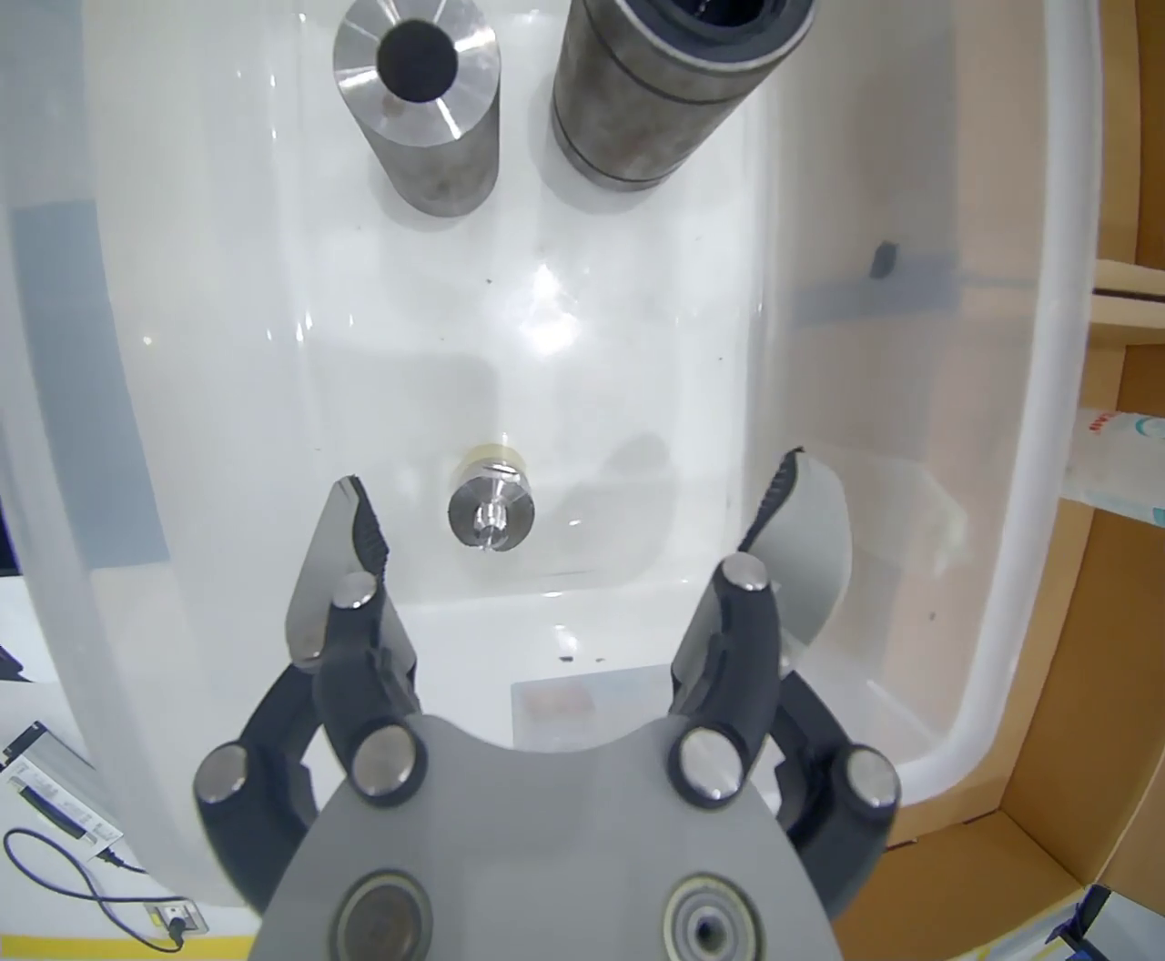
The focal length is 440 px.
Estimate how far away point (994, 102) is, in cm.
7.9
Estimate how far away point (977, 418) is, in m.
0.092
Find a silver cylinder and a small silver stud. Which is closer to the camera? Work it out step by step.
Silver cylinder: pixel (426, 102), depth ~ 9.8 cm
Small silver stud: pixel (490, 518), depth ~ 12.5 cm
Depths: 9.8 < 12.5
Answer: silver cylinder
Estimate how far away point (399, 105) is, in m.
0.097
